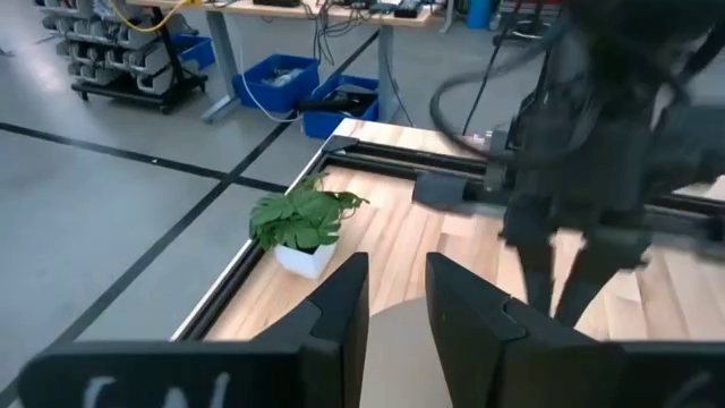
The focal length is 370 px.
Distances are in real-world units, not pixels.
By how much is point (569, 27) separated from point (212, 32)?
2887 mm

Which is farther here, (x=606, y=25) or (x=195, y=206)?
(x=195, y=206)

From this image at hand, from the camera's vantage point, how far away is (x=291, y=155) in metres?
2.305

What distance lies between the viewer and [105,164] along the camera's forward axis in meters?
2.273

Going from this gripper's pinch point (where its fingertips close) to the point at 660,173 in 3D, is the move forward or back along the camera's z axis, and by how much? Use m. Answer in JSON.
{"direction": "forward", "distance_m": 0.046}

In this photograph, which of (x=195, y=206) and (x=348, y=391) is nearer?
(x=348, y=391)

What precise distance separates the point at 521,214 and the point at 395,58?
11.594 ft

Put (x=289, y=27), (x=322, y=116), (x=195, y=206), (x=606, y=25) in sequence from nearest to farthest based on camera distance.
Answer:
(x=606, y=25), (x=195, y=206), (x=322, y=116), (x=289, y=27)

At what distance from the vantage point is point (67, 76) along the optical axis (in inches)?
129.24

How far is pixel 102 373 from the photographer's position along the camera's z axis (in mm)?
34

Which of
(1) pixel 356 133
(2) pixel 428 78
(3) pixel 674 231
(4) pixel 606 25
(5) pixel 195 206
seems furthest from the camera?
(2) pixel 428 78

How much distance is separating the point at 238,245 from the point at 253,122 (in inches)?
47.55

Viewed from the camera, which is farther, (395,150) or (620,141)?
(395,150)

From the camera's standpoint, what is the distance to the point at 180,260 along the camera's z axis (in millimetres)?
1673

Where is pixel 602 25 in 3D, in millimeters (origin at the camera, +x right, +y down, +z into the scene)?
(101, -78, 155)

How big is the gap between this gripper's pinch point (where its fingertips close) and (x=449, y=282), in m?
0.027

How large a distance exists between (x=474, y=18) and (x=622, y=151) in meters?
4.402

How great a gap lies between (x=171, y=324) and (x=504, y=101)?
2.623 meters

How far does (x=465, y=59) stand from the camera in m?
3.381

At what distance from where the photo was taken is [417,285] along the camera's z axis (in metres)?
0.513

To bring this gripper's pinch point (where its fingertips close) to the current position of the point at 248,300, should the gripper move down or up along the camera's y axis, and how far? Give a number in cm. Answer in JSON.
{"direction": "down", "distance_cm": 10.9}

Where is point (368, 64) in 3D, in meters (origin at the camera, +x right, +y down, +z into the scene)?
(0.030, -1.306, 3.336)

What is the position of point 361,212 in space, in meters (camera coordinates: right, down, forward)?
(-0.006, 0.009, 0.629)

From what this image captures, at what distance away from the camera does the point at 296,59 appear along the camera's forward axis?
2.951 metres

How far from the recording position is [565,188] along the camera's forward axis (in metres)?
0.184

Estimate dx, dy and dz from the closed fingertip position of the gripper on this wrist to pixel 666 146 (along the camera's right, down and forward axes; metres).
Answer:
(0.117, -0.045, 0.044)

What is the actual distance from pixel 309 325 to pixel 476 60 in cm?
370.8
